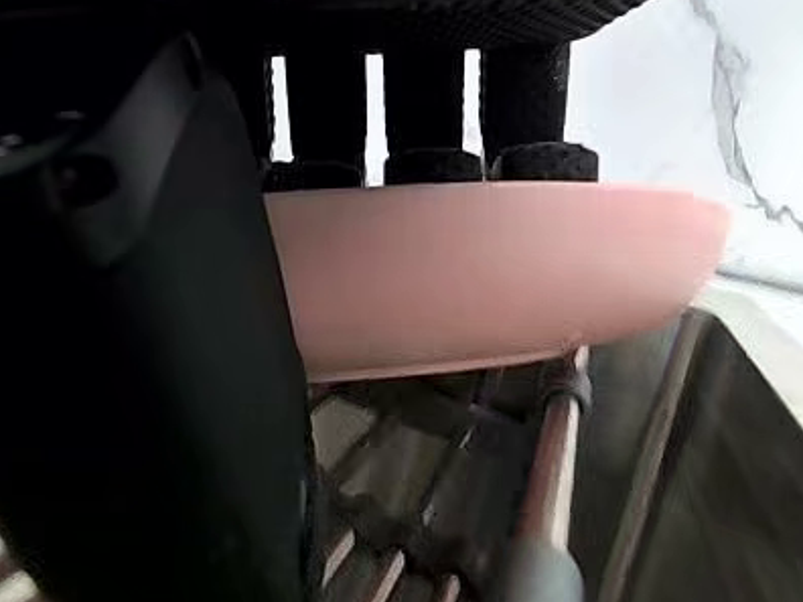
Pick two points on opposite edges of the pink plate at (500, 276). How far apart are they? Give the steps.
Real span ≈ 2.7 cm
Endpoints: (495, 184), (506, 364)
Apparent span = sqrt((506 - 495)^2 + (364 - 184)^2) = 180 px
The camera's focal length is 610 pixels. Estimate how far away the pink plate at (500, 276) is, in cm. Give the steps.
Distance from the camera = focal length * real span / apparent span = 610 * 2.7 / 180 = 9.2 cm
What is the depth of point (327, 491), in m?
0.096
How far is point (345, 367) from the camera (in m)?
0.084
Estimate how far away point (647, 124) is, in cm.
37.5
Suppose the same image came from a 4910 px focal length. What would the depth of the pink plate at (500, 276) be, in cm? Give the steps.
Distance from the camera = focal length * real span / apparent span = 4910 * 2.7 / 180 = 73.7 cm
